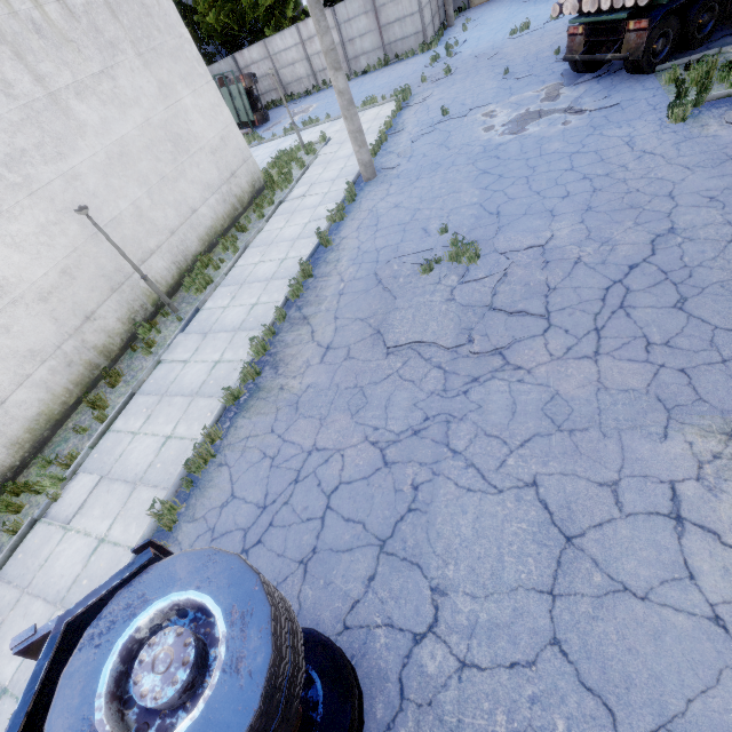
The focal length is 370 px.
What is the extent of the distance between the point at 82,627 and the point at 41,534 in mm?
6237

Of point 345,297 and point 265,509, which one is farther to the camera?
point 345,297

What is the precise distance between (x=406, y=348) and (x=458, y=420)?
1.87 metres

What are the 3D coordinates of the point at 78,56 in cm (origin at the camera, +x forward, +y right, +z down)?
(939, -738, -794)

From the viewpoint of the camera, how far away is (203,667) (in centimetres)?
211

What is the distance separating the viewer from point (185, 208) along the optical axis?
1227cm

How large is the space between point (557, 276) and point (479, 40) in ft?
71.1

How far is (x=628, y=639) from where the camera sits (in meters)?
3.42

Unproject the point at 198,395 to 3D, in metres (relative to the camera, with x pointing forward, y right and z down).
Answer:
(8.01, -3.67, 0.64)

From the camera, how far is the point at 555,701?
3.32m

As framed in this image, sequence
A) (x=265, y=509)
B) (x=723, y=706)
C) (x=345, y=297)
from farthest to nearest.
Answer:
(x=345, y=297) > (x=265, y=509) > (x=723, y=706)

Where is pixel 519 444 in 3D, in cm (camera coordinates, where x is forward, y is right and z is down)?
(495, 208, 106)

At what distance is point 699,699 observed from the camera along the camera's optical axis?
10.0 ft

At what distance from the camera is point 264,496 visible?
5.75 metres

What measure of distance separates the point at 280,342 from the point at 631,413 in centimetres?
652

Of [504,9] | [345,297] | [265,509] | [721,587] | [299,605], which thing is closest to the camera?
[721,587]

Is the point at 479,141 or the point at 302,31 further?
the point at 302,31

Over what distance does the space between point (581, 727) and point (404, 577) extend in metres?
1.95

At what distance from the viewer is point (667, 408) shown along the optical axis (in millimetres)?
4617

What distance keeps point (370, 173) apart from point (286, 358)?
811 centimetres

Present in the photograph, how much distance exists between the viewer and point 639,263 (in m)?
6.29

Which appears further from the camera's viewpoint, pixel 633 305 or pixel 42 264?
pixel 42 264

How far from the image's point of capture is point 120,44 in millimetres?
10359
